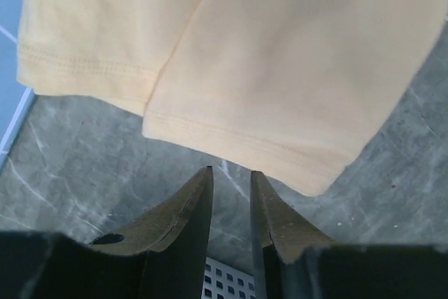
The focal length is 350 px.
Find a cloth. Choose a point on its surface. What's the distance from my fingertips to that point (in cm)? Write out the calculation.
Where the fingertips would meet: at (231, 177), depth ≈ 14.9 cm
Cloth: at (265, 45), depth ≈ 18.9 cm
Ahead = object depth − fingertip depth = 18.9 − 14.9 = 4.0 cm
Right of the fingertips ≈ 1.7 cm
Down from the fingertips ≈ -6.7 cm
Straight-line distance = √(ahead² + right² + down²) = √(4.0² + 1.7² + (-6.7)²) = 8.0 cm
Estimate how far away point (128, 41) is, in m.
0.192
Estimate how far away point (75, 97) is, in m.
0.220
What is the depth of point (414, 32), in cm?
18.4
